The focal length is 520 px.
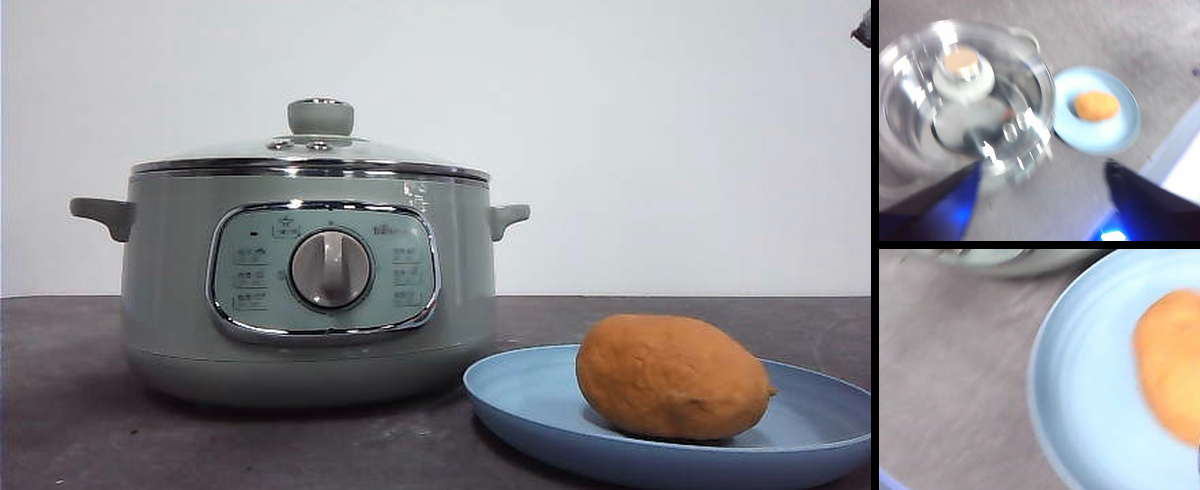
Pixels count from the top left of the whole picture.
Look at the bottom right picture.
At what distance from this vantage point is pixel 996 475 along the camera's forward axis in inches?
13.48

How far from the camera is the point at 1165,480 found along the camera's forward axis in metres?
0.308

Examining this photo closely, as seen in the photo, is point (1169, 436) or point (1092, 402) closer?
point (1169, 436)

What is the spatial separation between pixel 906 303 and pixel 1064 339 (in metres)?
0.150

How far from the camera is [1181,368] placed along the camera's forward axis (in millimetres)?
273

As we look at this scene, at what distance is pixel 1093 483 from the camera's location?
1.022 ft

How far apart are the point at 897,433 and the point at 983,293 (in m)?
0.125

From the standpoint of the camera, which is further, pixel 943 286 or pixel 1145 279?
pixel 943 286

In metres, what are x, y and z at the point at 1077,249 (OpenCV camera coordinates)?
(0.026, -0.081, 0.351)

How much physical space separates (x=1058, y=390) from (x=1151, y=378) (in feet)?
0.249

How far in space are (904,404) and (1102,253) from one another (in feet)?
0.608

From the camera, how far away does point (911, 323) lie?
0.418m

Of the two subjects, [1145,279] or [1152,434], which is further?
[1145,279]

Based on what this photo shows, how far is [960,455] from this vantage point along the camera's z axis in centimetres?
35.6

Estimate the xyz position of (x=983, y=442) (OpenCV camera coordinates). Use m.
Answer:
(-0.038, 0.049, 0.355)

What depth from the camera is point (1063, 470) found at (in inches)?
12.20

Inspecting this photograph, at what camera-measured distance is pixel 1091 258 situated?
1.279ft
